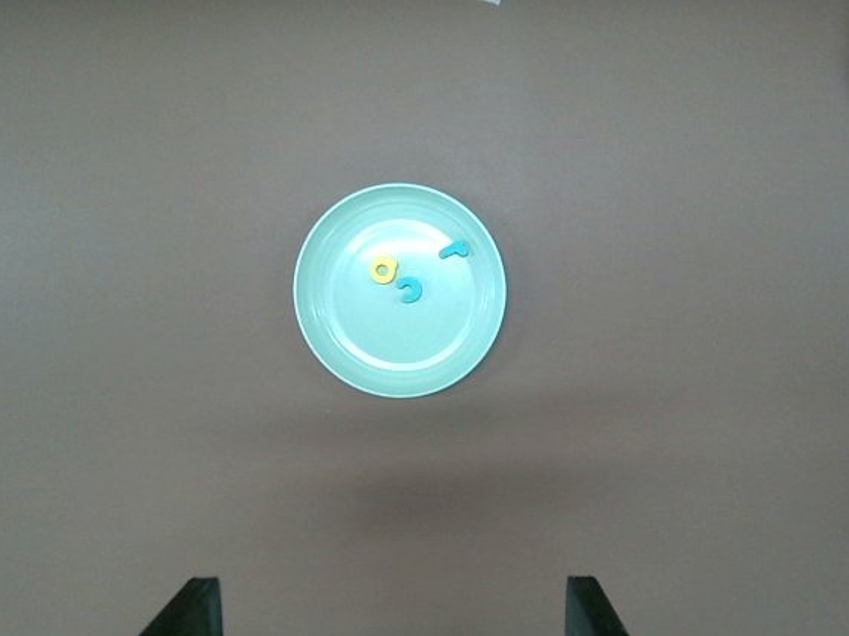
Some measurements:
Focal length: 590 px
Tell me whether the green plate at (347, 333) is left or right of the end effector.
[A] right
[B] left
B

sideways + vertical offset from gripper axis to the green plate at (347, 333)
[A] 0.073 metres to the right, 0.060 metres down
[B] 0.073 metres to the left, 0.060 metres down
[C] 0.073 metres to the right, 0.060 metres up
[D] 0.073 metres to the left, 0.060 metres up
D

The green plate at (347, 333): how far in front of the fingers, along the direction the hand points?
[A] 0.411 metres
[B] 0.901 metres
A

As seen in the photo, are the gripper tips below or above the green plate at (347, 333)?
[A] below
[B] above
A

